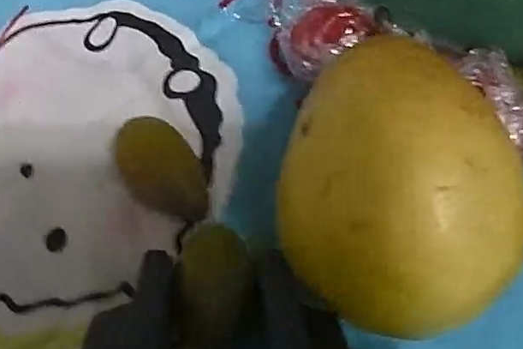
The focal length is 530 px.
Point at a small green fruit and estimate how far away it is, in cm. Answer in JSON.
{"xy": [214, 293], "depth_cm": 10.8}
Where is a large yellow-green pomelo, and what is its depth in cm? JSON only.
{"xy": [401, 194], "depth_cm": 8.2}
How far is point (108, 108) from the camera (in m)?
0.154
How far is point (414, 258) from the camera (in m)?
0.080
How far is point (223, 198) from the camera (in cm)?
13.6
